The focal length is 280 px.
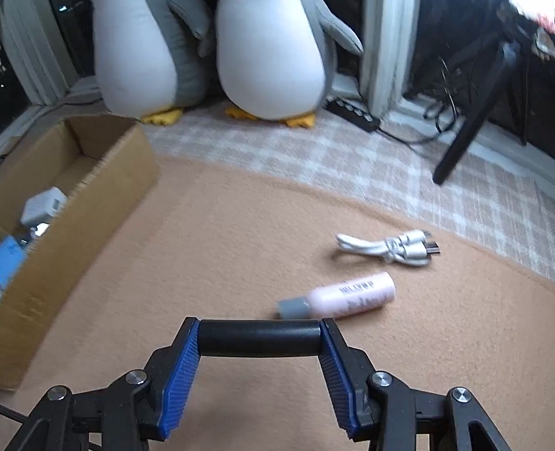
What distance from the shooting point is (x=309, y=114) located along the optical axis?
0.294 meters

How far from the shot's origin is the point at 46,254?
147mm

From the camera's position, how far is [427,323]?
0.161 m

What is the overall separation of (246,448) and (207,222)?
0.166 metres

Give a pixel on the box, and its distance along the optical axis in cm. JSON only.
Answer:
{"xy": [75, 226], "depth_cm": 16.8}

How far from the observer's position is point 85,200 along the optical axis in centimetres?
17.0

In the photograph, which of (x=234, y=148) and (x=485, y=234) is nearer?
(x=485, y=234)

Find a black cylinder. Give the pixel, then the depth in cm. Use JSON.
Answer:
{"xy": [260, 340], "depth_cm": 10.6}

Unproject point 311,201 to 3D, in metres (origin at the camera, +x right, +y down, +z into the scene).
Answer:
(0.028, -0.020, 0.226)

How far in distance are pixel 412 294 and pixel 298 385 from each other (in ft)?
0.323

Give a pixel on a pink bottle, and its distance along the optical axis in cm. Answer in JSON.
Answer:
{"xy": [340, 300], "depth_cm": 15.6}

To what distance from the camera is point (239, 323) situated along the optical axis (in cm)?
11.0

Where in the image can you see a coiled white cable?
[388,247]

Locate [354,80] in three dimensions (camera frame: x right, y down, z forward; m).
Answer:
(0.104, -0.193, 0.326)

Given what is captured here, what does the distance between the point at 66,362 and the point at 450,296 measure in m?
0.291

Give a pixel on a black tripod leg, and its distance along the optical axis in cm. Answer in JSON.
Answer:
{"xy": [474, 118], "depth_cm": 19.1}

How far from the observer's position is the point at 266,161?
261mm

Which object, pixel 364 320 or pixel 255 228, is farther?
pixel 255 228

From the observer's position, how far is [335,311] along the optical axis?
156 mm

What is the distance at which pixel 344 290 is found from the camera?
0.159 metres

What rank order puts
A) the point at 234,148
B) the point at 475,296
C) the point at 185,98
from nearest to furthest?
the point at 475,296 < the point at 234,148 < the point at 185,98

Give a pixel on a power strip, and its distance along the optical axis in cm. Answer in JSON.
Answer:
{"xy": [351, 113], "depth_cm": 29.6}

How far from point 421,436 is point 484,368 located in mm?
66
